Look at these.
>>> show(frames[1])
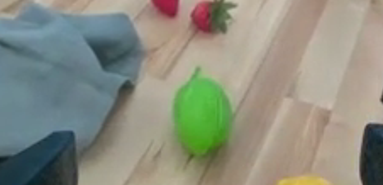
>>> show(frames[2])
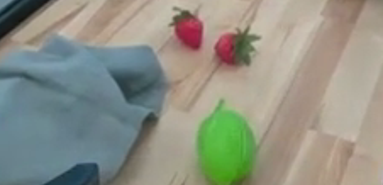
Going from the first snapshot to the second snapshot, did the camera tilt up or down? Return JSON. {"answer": "up"}
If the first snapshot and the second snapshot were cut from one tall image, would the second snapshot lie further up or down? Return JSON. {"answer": "up"}
